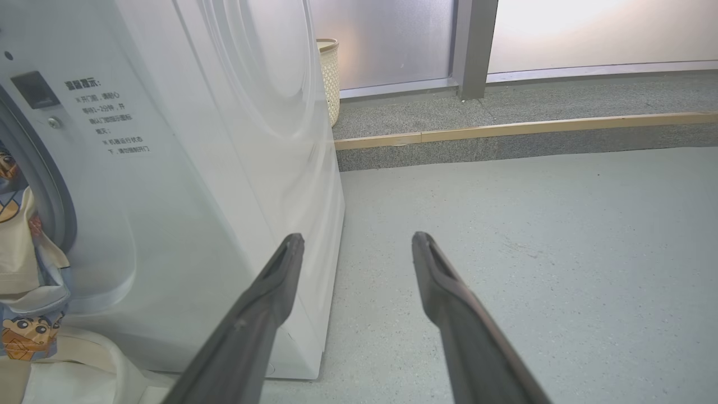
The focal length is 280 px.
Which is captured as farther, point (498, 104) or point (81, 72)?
point (498, 104)

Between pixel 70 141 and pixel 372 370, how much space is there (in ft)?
1.573

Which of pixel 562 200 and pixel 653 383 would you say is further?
pixel 562 200

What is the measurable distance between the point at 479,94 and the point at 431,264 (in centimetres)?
109.2

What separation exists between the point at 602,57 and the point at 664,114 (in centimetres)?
34.8

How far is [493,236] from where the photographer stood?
656mm

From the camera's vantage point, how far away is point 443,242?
0.655 meters

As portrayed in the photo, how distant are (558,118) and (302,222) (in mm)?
872

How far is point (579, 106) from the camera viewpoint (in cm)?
87.9

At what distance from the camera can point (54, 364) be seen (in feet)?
1.177

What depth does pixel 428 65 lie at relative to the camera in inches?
41.24

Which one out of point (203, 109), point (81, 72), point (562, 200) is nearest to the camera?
point (81, 72)

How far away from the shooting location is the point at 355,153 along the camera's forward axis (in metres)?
0.905

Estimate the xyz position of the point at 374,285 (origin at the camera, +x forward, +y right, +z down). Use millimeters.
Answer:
(585, 36, 180)

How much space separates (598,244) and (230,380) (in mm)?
783

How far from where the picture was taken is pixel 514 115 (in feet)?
2.872

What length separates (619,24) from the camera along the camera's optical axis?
921 mm

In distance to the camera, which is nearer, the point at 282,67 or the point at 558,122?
the point at 282,67

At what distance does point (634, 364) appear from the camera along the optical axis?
410 millimetres

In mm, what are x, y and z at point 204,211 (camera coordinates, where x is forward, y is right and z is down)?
(202, -113, 8)

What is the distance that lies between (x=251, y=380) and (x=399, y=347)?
1.582ft

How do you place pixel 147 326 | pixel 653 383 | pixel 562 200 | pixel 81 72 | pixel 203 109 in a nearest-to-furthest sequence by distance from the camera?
pixel 81 72, pixel 203 109, pixel 147 326, pixel 653 383, pixel 562 200

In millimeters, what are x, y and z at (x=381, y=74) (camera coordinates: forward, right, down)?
(1070, 91, -489)
